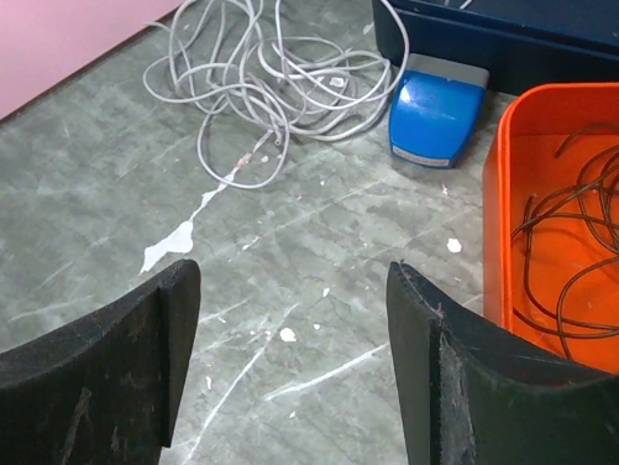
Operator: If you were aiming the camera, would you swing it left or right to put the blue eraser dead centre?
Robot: right
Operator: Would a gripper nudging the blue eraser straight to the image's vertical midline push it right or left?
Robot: left
